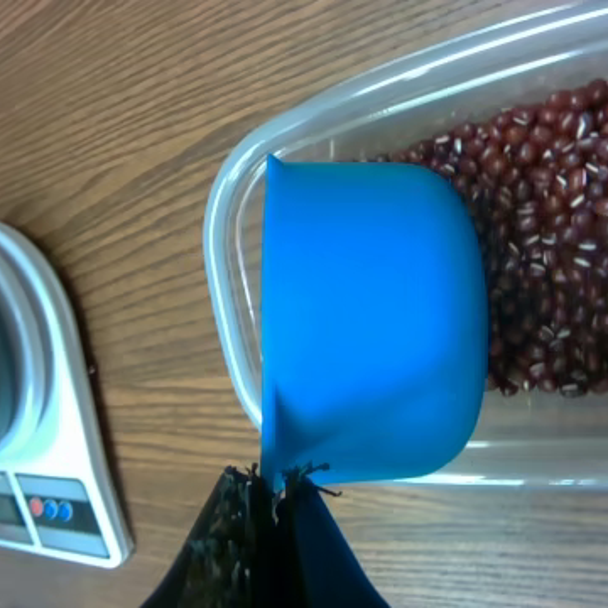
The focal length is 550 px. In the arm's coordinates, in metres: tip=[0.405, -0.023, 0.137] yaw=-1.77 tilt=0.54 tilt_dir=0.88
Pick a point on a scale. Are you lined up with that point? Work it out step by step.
Scale: pixel (39, 505)
Where the gripper would land: (449, 330)
Offset right in the picture: about -0.242 m
Offset up in the picture: about -0.140 m
Picture right, in the arm's axes = (cos(yaw), sin(yaw)) = (cos(-1.77), sin(-1.77)) = (-0.198, -0.980)
Picture up, in the arm's axes = (-sin(yaw), cos(yaw)) = (0.980, -0.198)
Move = offset right * picture right + offset up * picture up = -0.242 * (-0.198, -0.980) + (-0.140) * (0.980, -0.198) = (-0.089, 0.265) m
Target = tip + move = (0.405, -0.023) + (-0.089, 0.265) = (0.316, 0.242) m
Length of the move = sqrt((-0.089)^2 + 0.265^2) = 0.280 m
Lined up (within 0.02 m)? 0.280 >= 0.02, so no
